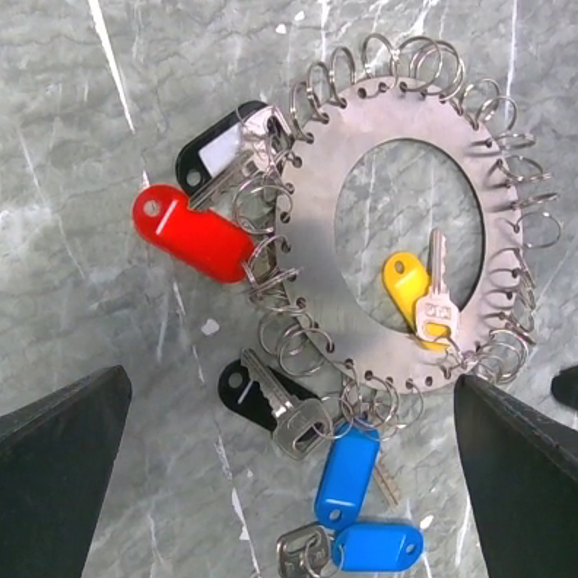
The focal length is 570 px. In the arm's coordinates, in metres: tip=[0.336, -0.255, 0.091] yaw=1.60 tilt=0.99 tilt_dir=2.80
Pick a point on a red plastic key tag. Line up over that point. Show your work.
Red plastic key tag: at (200, 238)
Where the gripper would land: (197, 364)
Error right in the picture ≈ -0.003 m
Error up in the picture ≈ 0.046 m
Picture right, in the arm's axes = (cos(yaw), sin(yaw)) = (cos(1.60), sin(1.60)) = (-0.029, 1.000)
Picture up, in the arm's axes = (-sin(yaw), cos(yaw)) = (-1.000, -0.029)
Move = error right * picture right + error up * picture up = -0.003 * (-0.029, 1.000) + 0.046 * (-1.000, -0.029) = (-0.046, -0.004) m
Target = tip + move = (0.336, -0.255) + (-0.046, -0.004) = (0.290, -0.259) m
Distance to move = sqrt((-0.046)^2 + (-0.004)^2) = 0.046 m
Lined up before the move (within 0.02 m)? 0.046 >= 0.02, so no
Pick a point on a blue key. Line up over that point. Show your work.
Blue key: at (368, 546)
Where the gripper would land: (197, 364)
Error right in the picture ≈ 0.078 m
Error up in the picture ≈ -0.082 m
Picture right, in the arm's axes = (cos(yaw), sin(yaw)) = (cos(1.60), sin(1.60)) = (-0.029, 1.000)
Picture up, in the arm's axes = (-sin(yaw), cos(yaw)) = (-1.000, -0.029)
Move = error right * picture right + error up * picture up = 0.078 * (-0.029, 1.000) + (-0.082) * (-1.000, -0.029) = (0.080, 0.080) m
Target = tip + move = (0.336, -0.255) + (0.080, 0.080) = (0.416, -0.175) m
Distance to move = sqrt(0.080^2 + 0.080^2) = 0.113 m
Lined up before the move (within 0.02 m)? 0.113 >= 0.02, so no
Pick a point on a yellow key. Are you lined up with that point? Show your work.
Yellow key: at (407, 282)
Where the gripper would land: (197, 364)
Error right in the picture ≈ 0.093 m
Error up in the picture ≈ 0.034 m
Picture right, in the arm's axes = (cos(yaw), sin(yaw)) = (cos(1.60), sin(1.60)) = (-0.029, 1.000)
Picture up, in the arm's axes = (-sin(yaw), cos(yaw)) = (-1.000, -0.029)
Move = error right * picture right + error up * picture up = 0.093 * (-0.029, 1.000) + 0.034 * (-1.000, -0.029) = (-0.037, 0.092) m
Target = tip + move = (0.336, -0.255) + (-0.037, 0.092) = (0.299, -0.163) m
Distance to move = sqrt((-0.037)^2 + 0.092^2) = 0.099 m
Lined up (within 0.02 m)? 0.099 >= 0.02, so no
